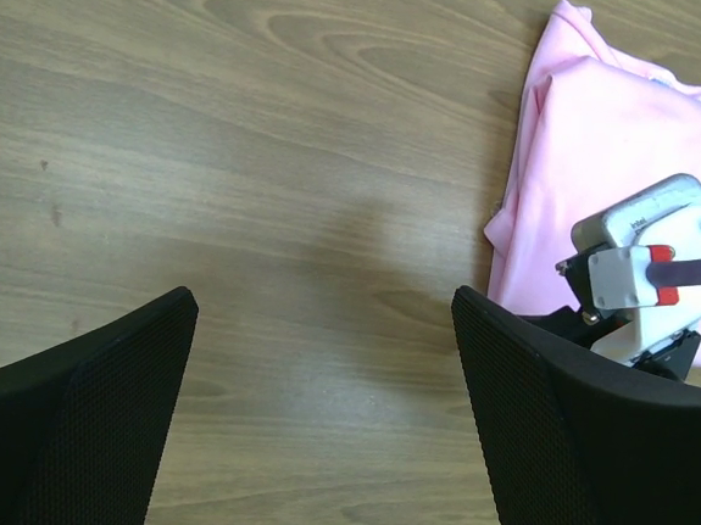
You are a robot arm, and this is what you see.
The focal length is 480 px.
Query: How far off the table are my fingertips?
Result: 133 mm
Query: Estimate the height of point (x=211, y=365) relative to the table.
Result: 0 mm
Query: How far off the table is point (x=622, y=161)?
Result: 26 mm
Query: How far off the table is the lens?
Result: 276 mm
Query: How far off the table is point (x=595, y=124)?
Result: 29 mm
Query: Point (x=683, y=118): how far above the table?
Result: 26 mm
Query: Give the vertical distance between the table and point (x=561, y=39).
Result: 18 mm
